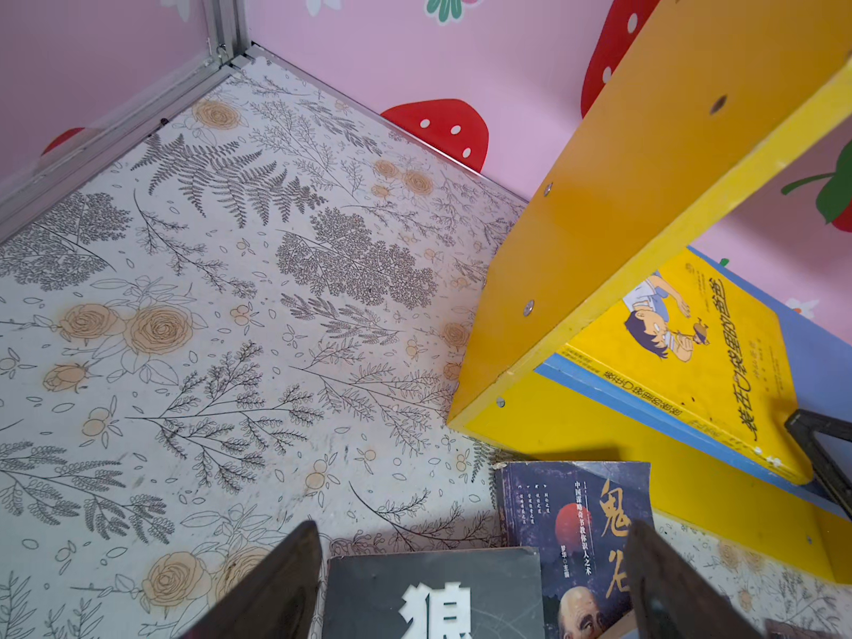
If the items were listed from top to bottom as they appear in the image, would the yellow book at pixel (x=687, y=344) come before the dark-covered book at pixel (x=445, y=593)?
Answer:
Yes
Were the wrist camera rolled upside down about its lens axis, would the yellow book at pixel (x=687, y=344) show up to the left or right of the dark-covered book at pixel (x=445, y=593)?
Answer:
Left
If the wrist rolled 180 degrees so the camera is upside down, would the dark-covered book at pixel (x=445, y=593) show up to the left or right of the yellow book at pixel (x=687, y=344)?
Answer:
Right
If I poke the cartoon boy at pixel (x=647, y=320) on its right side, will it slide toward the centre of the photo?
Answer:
Yes
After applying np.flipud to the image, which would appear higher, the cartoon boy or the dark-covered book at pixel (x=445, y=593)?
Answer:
The dark-covered book
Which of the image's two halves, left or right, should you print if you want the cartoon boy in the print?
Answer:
Right
